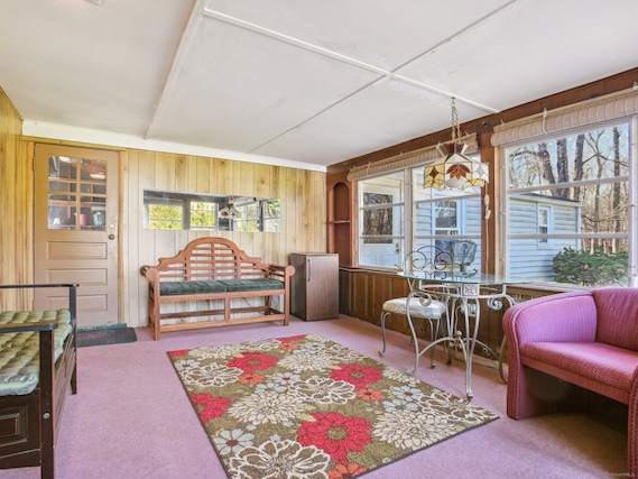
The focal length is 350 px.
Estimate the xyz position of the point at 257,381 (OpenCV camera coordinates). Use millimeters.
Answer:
(-451, 1036, 2515)

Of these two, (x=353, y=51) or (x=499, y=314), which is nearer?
(x=353, y=51)

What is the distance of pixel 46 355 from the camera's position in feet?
4.14

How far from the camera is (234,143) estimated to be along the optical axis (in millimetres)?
4219

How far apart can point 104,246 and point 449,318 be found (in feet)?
12.4

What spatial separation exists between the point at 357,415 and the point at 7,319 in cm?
216

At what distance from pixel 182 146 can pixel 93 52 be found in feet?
7.08

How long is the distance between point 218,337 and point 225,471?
7.53 ft

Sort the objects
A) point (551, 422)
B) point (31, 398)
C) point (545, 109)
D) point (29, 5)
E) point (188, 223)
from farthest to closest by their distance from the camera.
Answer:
point (188, 223)
point (545, 109)
point (551, 422)
point (29, 5)
point (31, 398)

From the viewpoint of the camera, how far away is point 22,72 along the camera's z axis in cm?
246

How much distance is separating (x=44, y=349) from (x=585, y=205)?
139 inches

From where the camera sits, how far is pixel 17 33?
1.98m

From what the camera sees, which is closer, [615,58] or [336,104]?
[615,58]

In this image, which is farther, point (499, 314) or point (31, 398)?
point (499, 314)

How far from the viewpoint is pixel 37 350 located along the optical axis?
1.54 meters

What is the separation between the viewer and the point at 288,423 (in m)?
1.96

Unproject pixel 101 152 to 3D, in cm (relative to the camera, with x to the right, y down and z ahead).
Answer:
(-251, -101, 391)

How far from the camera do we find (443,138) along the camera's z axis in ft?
12.4

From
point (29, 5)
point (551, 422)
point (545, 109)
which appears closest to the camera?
point (29, 5)

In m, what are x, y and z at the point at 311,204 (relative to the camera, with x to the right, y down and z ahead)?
(-0.13, -0.53, 5.34)

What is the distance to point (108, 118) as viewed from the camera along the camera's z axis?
11.2 feet

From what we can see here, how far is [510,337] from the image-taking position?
2129mm

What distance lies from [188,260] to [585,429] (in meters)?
3.93
